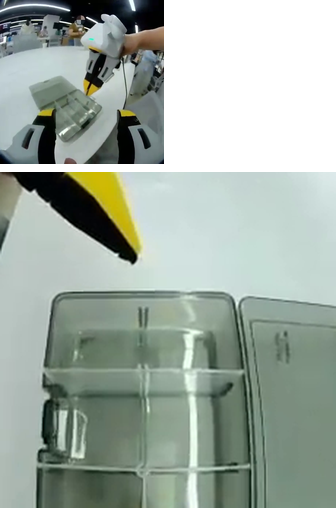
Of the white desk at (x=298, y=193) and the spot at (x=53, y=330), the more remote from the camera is the white desk at (x=298, y=193).
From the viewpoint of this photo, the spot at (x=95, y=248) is 27 centimetres away.
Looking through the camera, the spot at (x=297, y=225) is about 31 centimetres away.
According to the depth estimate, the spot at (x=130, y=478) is 19 centimetres from the camera.
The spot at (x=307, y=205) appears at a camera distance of 33 centimetres.
